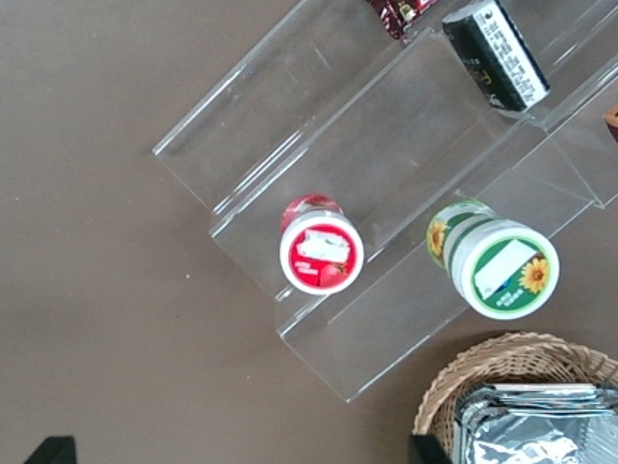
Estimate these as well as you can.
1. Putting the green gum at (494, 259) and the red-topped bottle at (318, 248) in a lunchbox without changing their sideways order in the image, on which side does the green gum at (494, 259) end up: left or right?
right
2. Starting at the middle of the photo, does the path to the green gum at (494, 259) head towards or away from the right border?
towards
